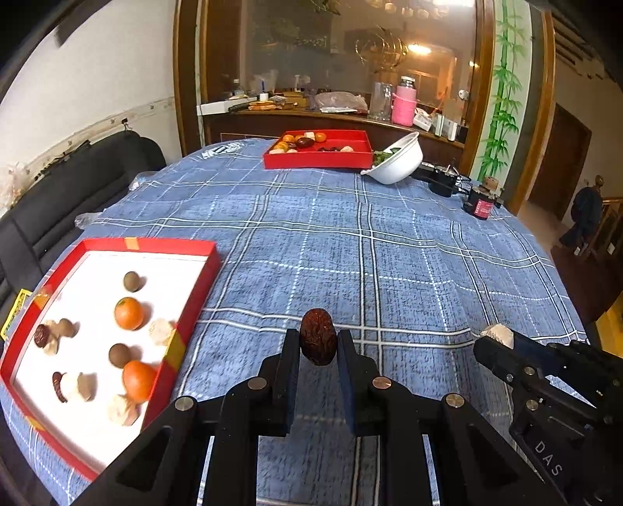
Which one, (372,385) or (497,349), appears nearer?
(372,385)

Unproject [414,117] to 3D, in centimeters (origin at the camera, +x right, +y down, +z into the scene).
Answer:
(36.3, -57.0, 66.4)

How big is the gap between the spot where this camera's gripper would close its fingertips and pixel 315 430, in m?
0.075

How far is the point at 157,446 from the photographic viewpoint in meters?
0.047

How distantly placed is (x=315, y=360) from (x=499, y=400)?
0.619 feet

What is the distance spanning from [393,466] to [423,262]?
27.4cm

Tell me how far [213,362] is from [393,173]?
413 mm

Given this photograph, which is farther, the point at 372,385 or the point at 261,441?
the point at 261,441

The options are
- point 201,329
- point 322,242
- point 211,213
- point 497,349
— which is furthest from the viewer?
point 211,213

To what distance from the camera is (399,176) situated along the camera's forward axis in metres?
0.401

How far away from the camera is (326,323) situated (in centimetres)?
12.3

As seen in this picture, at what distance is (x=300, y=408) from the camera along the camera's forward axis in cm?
15.6

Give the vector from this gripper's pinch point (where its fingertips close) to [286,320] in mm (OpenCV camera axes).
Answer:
(-23, 4, 81)

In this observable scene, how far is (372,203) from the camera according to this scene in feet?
1.265

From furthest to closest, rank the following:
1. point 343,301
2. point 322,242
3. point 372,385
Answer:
point 322,242 → point 343,301 → point 372,385

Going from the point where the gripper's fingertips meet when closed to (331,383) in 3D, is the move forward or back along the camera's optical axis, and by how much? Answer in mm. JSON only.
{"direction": "forward", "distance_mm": 41}

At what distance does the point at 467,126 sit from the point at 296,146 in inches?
23.60

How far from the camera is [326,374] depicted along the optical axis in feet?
0.581

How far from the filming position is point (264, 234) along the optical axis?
0.986 ft

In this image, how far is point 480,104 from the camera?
1.591ft

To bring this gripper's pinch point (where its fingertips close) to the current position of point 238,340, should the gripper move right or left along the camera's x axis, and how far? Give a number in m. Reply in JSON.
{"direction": "left", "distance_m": 0.063}

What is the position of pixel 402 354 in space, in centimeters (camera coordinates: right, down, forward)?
(7.8, 6.8, 19.1)

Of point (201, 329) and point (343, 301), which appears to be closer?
point (201, 329)

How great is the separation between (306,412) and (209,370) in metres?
0.084

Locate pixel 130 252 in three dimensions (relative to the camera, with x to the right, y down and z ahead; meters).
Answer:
(-0.248, -0.033, 0.257)

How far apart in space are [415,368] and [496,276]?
0.210 meters

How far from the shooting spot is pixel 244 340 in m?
0.194
